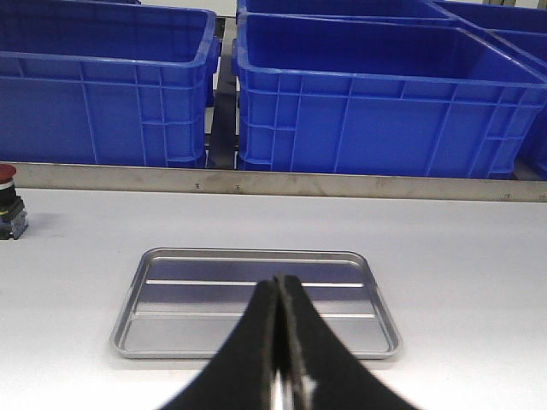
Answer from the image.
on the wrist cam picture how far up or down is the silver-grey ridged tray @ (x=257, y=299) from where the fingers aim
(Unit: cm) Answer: Up by 1.3 centimetres.
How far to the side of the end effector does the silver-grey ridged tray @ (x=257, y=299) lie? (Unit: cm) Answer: Left by 0.6 centimetres.
